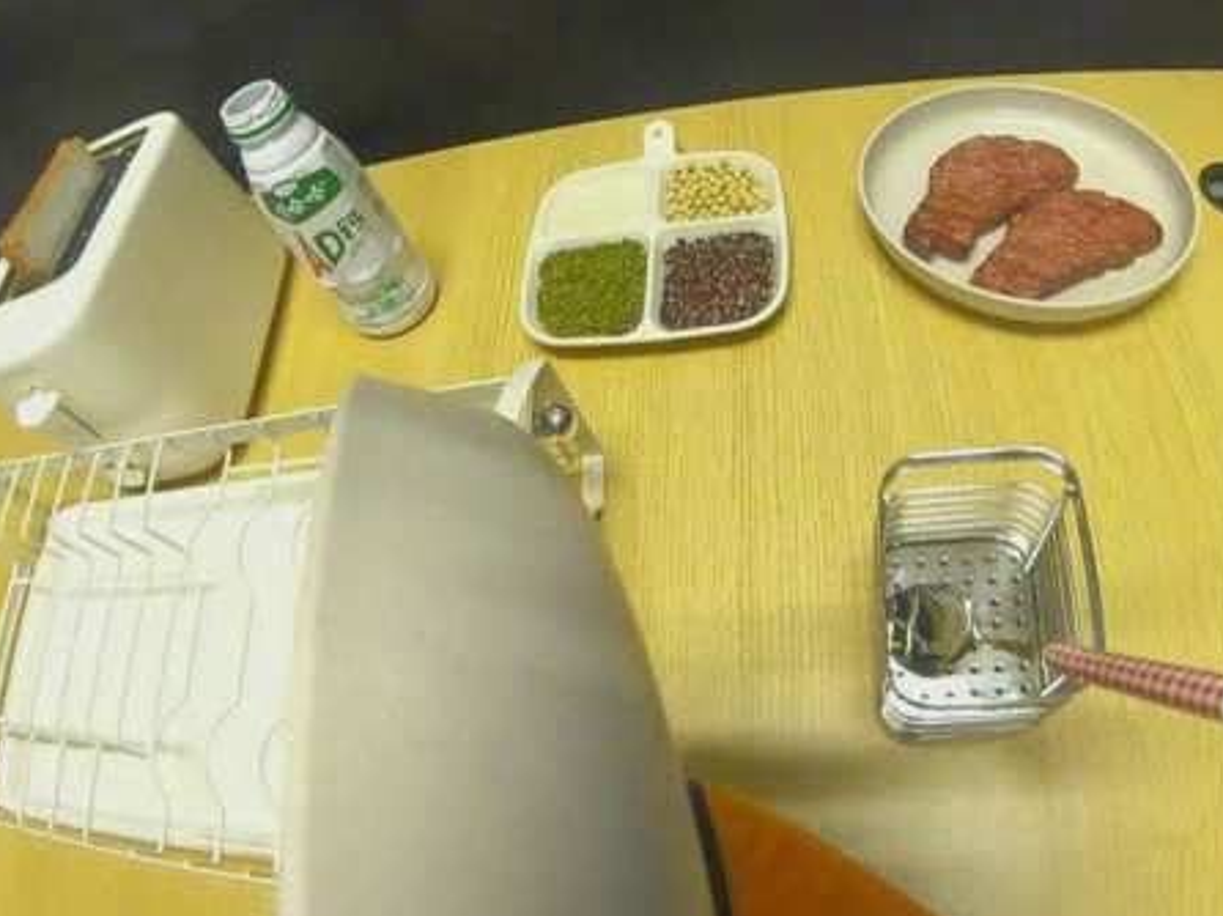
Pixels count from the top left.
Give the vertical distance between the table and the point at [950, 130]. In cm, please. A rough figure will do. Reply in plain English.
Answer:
It's 2 cm up.
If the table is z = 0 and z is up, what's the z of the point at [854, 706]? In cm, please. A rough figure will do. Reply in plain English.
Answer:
It's 0 cm up.
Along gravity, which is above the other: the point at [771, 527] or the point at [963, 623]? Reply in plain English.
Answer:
It's the point at [963, 623].
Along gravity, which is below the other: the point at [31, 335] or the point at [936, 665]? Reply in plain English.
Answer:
The point at [936, 665] is lower.
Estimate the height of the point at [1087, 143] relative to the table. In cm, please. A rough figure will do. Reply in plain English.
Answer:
Its height is 2 cm.
